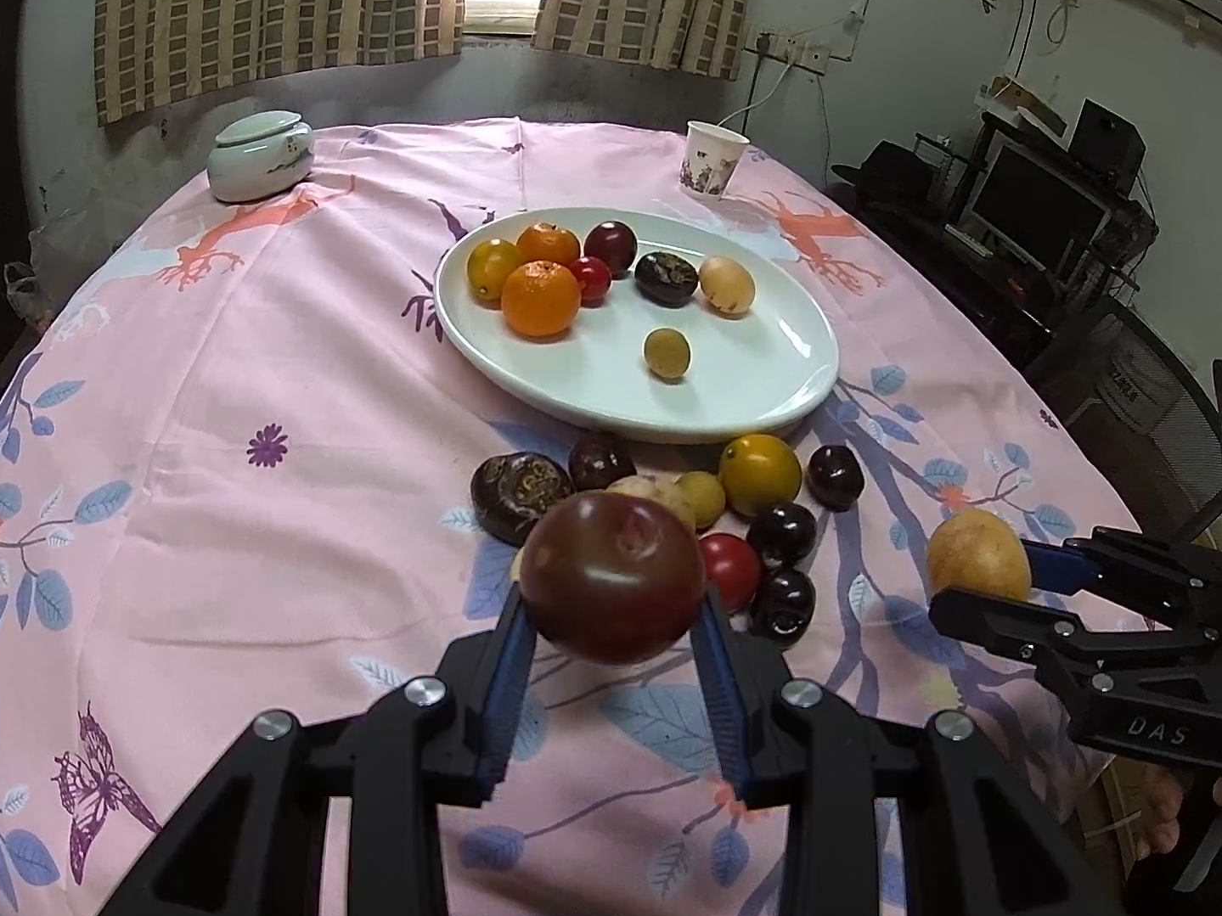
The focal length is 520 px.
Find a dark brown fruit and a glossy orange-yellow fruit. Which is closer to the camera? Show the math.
Dark brown fruit: pixel (613, 571), depth ~ 9.7 cm
Glossy orange-yellow fruit: pixel (543, 295), depth ~ 27.9 cm
Compare the depths: 9.7 < 27.9
Answer: dark brown fruit
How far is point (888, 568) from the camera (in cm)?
23.5
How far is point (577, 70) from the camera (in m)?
0.95
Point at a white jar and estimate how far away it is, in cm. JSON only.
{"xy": [264, 154], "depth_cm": 39.4}
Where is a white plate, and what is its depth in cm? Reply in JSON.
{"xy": [764, 368], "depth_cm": 32.0}
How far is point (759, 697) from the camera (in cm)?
7.9
